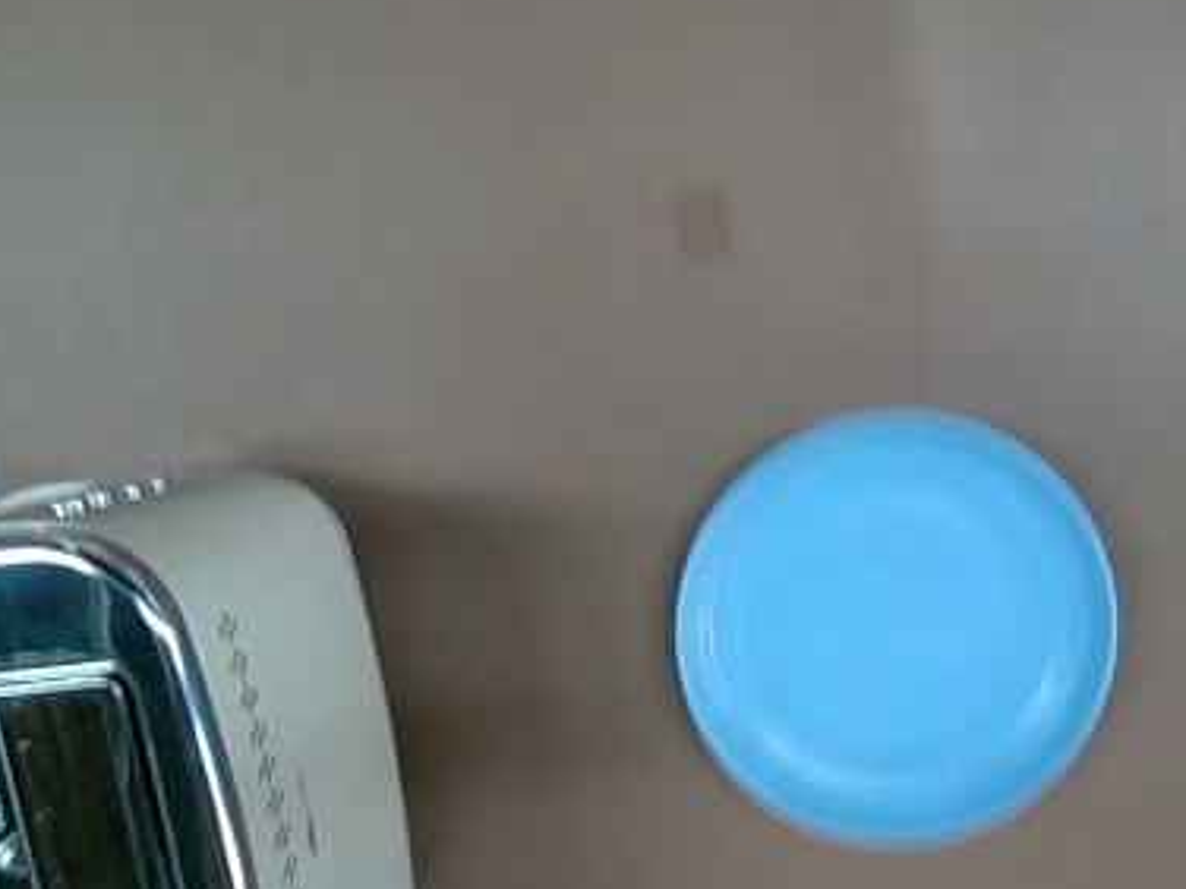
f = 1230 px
the plate located at (897, 603) real width = 200mm
the plate located at (897, 603) observed depth = 564mm
